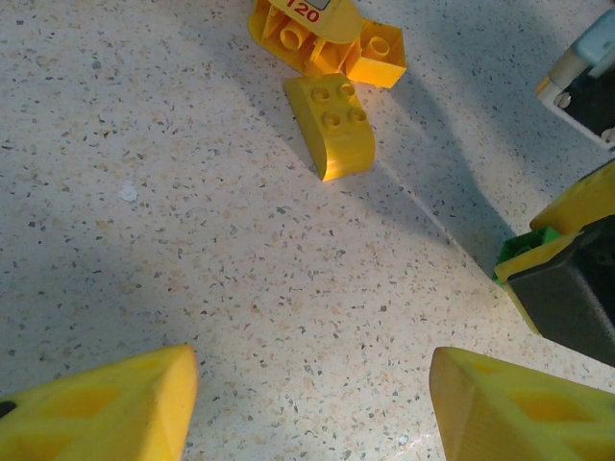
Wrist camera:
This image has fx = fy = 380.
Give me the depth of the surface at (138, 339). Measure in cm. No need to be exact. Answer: About 16 cm
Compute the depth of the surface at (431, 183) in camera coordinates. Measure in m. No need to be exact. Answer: About 0.23 m
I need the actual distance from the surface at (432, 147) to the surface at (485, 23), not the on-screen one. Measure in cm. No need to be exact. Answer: About 15 cm
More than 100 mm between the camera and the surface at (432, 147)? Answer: Yes
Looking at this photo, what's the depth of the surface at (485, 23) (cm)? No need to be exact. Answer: About 30 cm
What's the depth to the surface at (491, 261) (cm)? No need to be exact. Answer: About 23 cm
